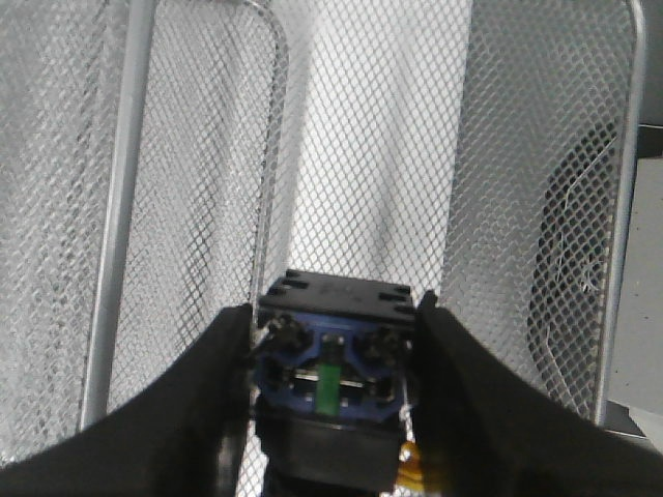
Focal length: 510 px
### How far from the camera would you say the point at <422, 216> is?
The point at <422, 216> sits about 29.1 cm away.

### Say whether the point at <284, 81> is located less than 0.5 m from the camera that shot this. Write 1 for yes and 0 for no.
1

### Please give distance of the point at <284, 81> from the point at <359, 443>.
About 23.9 cm, straight-line.

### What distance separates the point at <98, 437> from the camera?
Roughly 6.8 cm from the viewpoint.

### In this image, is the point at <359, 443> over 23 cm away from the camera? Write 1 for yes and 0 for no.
0

